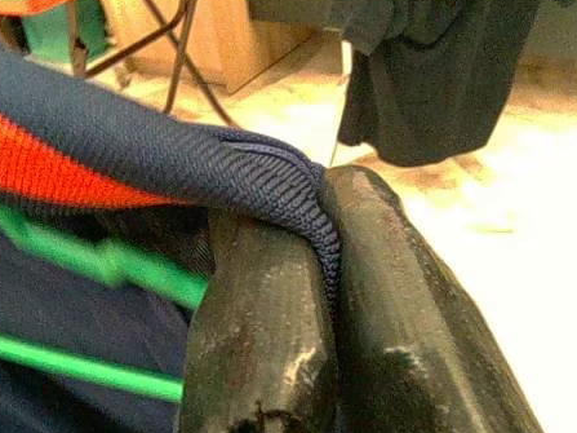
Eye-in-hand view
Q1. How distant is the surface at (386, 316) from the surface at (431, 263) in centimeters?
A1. 1

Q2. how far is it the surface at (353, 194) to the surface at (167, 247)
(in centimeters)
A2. 4

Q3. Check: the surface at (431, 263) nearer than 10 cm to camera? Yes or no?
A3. Yes.

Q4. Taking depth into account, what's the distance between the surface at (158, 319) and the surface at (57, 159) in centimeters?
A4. 5

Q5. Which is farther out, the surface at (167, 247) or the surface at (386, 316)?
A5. surface at (167, 247)

